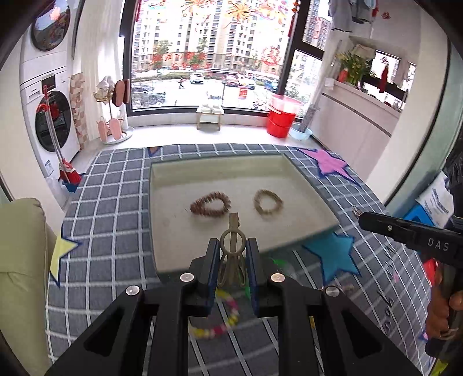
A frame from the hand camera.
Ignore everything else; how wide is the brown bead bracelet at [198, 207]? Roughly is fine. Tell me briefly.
The width of the brown bead bracelet at [198, 207] is 38mm.
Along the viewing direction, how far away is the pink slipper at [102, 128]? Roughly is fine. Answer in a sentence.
The pink slipper at [102, 128] has a depth from the camera of 1238mm.
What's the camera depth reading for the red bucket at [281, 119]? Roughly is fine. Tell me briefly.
The red bucket at [281, 119] is at a depth of 1734mm.
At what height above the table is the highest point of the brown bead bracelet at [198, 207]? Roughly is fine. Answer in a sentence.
The top of the brown bead bracelet at [198, 207] is 24mm above the table.
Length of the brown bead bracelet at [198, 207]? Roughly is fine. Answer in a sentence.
The overall length of the brown bead bracelet at [198, 207] works out to 55mm.
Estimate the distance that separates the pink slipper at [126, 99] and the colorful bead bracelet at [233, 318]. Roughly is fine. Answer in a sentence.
The pink slipper at [126, 99] and the colorful bead bracelet at [233, 318] sit about 1796mm from each other.
